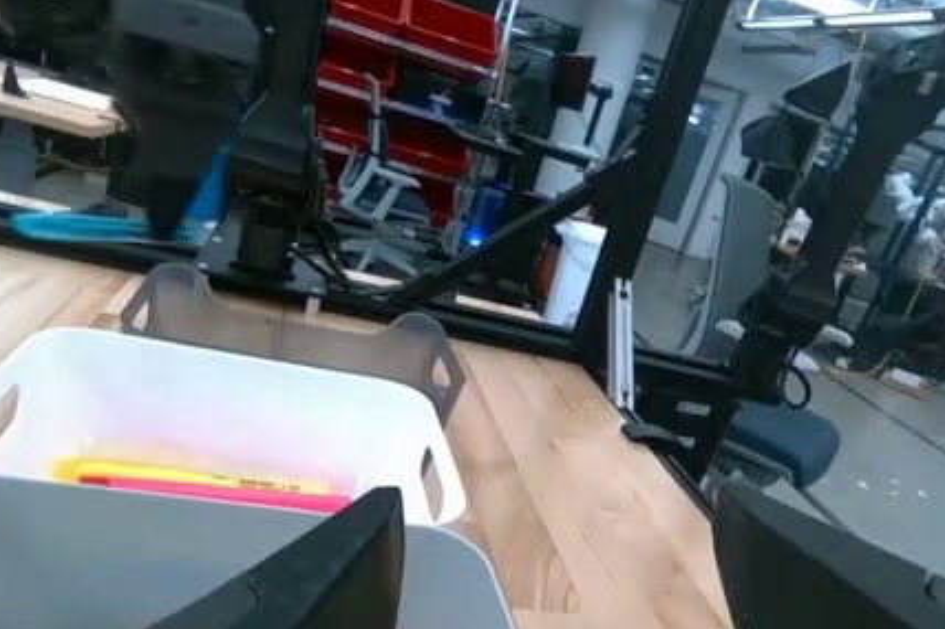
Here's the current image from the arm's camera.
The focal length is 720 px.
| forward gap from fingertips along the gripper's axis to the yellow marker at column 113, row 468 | 23.7cm. |
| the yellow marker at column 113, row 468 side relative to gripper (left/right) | Left. |
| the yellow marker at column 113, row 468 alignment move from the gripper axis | Left 21.2cm, down 10.4cm. |
